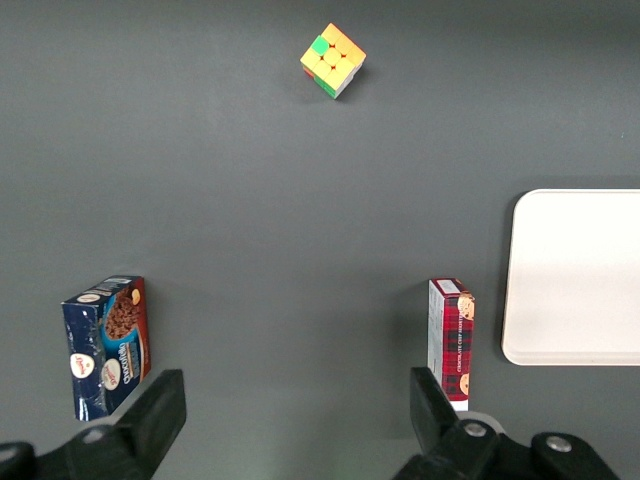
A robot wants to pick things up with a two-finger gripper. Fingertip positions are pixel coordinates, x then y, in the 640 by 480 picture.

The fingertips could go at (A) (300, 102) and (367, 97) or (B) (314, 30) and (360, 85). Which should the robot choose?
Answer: B

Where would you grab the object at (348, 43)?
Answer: [[308, 43], [355, 86]]

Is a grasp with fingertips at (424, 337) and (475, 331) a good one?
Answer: Yes

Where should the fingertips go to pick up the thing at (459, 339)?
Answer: [[423, 328], [472, 360]]

